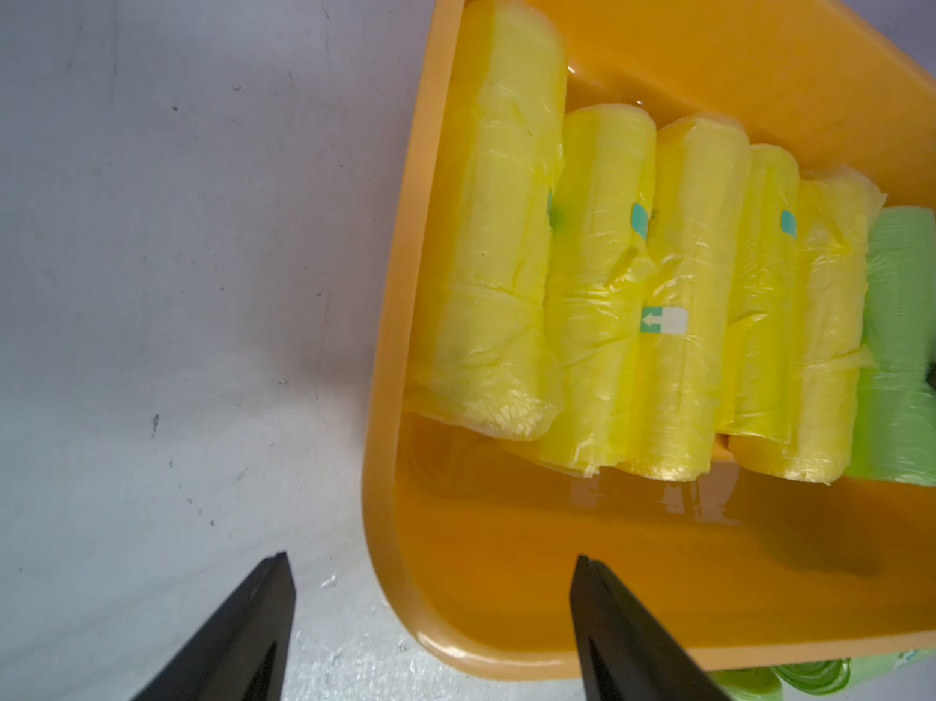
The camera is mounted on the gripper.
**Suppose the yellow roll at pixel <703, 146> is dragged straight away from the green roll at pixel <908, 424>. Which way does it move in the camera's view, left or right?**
Left

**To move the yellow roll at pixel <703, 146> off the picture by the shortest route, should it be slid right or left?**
Right

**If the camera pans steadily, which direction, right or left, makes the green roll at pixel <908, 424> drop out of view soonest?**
Left

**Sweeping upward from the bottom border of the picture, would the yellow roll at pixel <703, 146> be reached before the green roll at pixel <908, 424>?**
No

